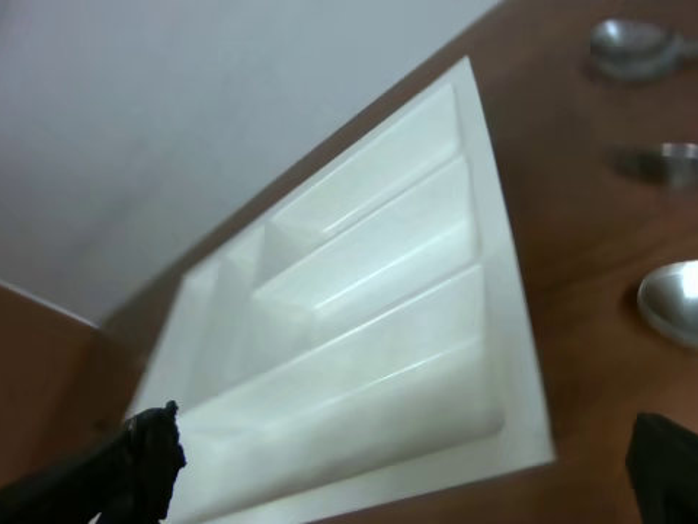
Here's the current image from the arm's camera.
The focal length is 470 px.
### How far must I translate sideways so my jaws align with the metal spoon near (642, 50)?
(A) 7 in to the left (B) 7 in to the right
B

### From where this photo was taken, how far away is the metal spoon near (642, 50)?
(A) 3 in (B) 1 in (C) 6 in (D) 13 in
D

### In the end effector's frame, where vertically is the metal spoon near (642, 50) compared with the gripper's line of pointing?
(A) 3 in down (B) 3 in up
B

